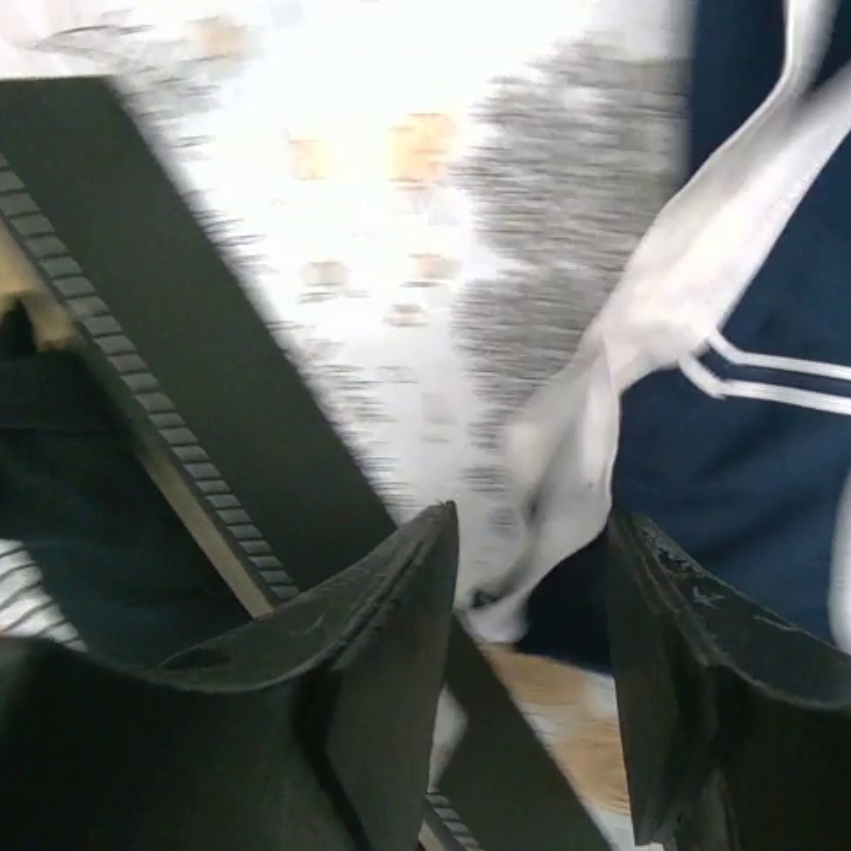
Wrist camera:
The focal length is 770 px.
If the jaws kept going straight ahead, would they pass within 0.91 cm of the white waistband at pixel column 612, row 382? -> No.
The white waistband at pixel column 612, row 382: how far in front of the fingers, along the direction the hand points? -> Approximately 3 cm.
